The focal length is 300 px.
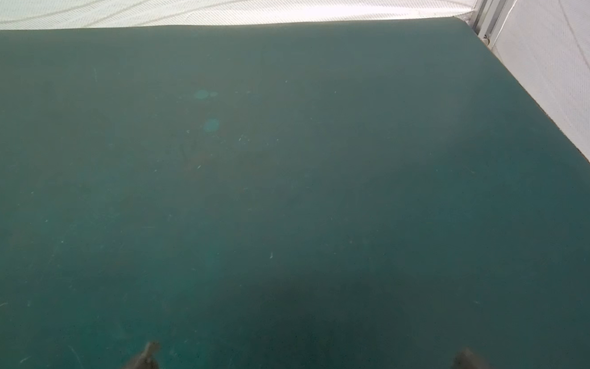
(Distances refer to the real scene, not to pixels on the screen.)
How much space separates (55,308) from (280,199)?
0.14m

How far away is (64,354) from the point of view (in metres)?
0.16

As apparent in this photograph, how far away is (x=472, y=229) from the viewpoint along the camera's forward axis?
20.1cm

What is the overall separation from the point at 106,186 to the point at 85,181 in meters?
0.02

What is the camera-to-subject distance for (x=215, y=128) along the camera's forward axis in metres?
0.27

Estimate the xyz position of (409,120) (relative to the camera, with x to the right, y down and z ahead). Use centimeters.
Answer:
(10.4, -5.3, 27.1)

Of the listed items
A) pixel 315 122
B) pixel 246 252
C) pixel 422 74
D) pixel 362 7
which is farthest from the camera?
pixel 362 7

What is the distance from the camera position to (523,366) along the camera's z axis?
0.492 ft

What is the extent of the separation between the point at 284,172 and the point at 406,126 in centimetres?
11.9

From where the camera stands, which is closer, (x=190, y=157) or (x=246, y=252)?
(x=246, y=252)

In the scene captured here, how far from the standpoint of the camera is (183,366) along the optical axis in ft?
0.50

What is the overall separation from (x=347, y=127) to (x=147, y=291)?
0.19 meters

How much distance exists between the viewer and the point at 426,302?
0.17 meters

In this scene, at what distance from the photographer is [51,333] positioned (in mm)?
163

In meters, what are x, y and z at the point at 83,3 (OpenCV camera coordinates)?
(-0.248, -0.198, 0.370)

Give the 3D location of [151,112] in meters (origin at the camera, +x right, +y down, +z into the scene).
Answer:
(-0.128, -0.060, 0.277)

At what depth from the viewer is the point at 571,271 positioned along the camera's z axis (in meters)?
0.18

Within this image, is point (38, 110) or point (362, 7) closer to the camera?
point (38, 110)

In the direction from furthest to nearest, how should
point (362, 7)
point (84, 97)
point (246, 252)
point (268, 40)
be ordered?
point (362, 7) → point (268, 40) → point (84, 97) → point (246, 252)

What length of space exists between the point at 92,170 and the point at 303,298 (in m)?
0.19

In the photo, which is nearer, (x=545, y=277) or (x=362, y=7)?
(x=545, y=277)

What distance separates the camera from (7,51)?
0.34 m

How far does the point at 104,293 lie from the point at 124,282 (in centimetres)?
1.1
